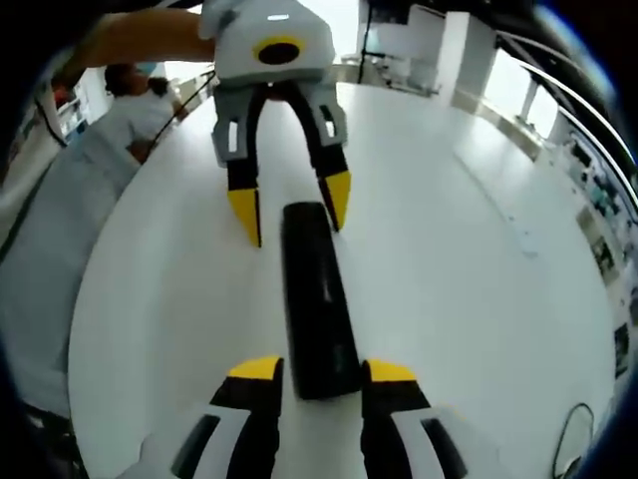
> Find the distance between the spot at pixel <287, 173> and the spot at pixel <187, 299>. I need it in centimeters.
Roughly 17.0 centimeters.
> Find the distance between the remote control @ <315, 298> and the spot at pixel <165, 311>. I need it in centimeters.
Roughly 12.4 centimeters.
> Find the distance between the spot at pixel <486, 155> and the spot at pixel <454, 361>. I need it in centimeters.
Roughly 49.1 centimeters.
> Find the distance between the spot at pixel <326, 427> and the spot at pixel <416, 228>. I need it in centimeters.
Roughly 18.5 centimeters.
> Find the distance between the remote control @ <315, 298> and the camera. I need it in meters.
Roughly 0.119 meters.
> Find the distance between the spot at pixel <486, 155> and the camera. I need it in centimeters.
Roughly 34.4 centimeters.
